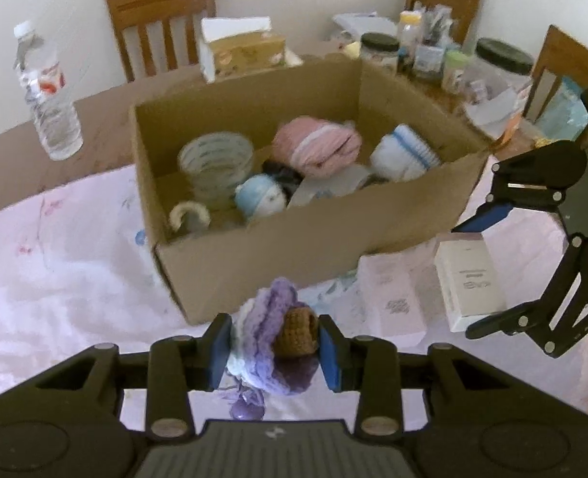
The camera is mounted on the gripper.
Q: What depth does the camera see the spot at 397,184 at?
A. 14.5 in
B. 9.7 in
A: B.
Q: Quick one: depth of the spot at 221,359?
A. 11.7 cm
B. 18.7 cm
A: A.
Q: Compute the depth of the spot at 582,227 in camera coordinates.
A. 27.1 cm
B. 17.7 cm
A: B.
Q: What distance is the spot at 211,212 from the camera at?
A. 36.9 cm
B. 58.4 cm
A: A.
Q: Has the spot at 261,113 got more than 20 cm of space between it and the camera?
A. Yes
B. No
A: A.
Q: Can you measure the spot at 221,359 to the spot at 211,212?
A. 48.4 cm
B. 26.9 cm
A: B.
